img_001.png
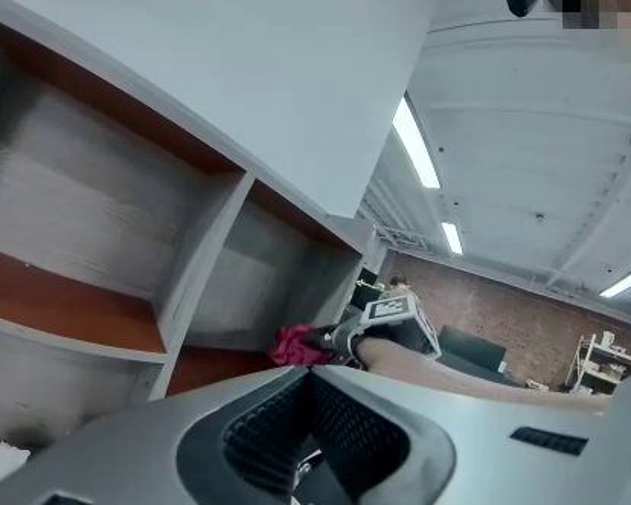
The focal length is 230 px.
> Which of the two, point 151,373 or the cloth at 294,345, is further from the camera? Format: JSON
{"result": "cloth at 294,345"}
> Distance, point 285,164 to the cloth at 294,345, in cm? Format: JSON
{"result_cm": 31.5}
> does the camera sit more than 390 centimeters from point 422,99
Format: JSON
{"result": false}
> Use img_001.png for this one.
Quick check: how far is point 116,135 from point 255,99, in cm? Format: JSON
{"result_cm": 21.2}
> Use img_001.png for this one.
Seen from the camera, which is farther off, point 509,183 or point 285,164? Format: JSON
{"result": "point 509,183"}
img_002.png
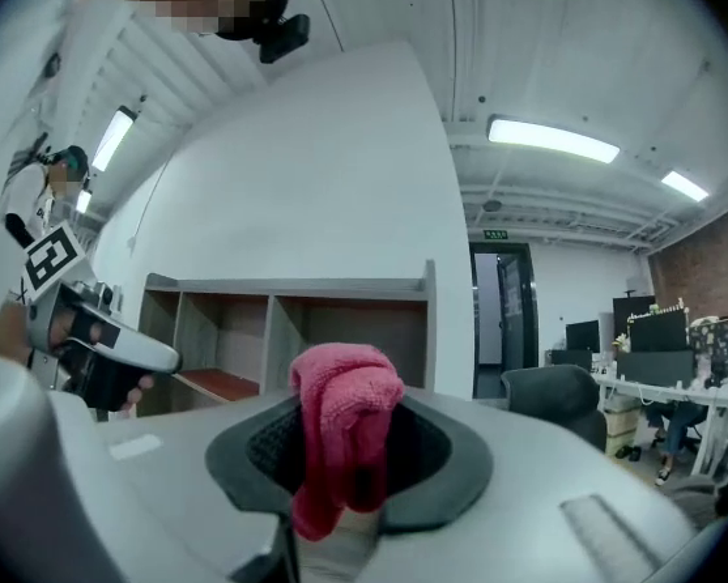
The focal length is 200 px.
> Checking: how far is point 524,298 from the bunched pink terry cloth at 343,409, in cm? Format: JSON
{"result_cm": 400.9}
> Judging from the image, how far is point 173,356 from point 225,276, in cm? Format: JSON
{"result_cm": 49.2}
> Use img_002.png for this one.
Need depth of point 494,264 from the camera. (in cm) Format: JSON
{"result_cm": 344.2}
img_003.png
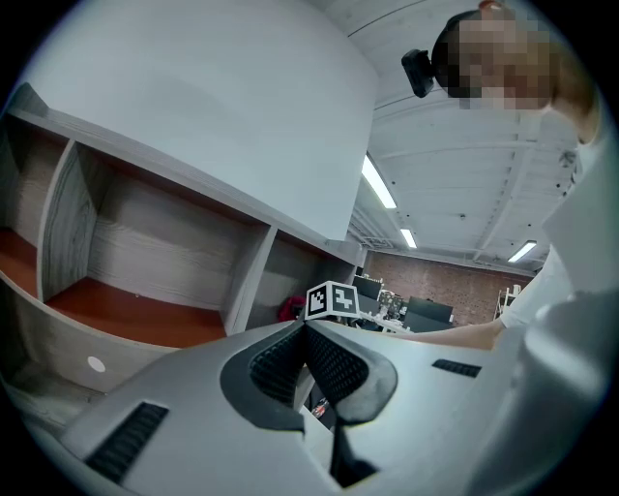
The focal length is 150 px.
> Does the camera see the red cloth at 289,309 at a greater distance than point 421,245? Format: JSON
{"result": false}
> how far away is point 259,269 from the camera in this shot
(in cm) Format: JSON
{"result_cm": 20.7}
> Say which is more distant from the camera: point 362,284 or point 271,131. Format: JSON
{"result": "point 362,284"}
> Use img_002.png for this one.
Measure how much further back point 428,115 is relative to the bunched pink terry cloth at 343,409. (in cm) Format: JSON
{"result_cm": 42.5}
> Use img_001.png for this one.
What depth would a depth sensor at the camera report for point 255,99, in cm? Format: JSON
{"result_cm": 32.4}
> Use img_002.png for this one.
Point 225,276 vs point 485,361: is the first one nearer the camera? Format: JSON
{"result": true}
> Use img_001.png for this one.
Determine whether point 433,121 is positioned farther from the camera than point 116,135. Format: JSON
{"result": true}
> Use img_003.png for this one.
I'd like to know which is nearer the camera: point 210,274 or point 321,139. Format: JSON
{"result": "point 210,274"}
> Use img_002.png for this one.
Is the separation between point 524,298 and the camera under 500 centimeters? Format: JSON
{"result": true}
